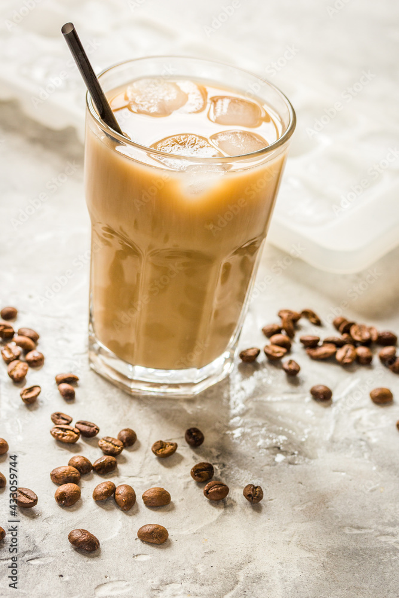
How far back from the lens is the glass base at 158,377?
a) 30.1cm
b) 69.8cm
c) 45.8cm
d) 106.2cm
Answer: c
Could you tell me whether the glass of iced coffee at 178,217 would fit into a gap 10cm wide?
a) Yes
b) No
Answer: a
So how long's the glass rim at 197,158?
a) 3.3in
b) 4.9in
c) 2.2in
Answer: a
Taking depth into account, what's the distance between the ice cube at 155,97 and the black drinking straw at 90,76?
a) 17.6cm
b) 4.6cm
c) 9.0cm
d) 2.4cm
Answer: b
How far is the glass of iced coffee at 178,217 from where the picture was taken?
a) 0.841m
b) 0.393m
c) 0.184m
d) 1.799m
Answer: b
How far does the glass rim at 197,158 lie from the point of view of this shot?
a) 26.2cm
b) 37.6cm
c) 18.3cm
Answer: b
